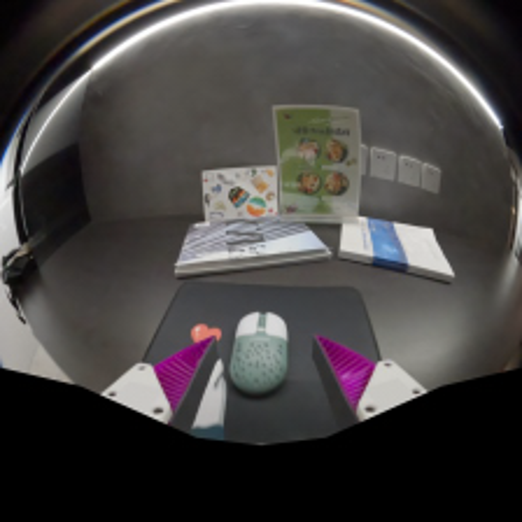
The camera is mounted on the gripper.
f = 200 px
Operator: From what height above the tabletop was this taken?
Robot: 217 millimetres
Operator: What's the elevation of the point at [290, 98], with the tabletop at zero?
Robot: 358 millimetres
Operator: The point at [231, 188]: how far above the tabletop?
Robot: 94 millimetres
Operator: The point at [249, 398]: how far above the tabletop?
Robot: 0 millimetres
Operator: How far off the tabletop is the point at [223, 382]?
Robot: 0 millimetres
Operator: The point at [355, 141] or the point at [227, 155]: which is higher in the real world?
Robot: The point at [355, 141]
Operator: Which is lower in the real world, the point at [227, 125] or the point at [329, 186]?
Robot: The point at [329, 186]
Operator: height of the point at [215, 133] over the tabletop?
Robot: 260 millimetres
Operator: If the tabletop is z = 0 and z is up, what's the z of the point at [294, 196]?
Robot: 80 millimetres
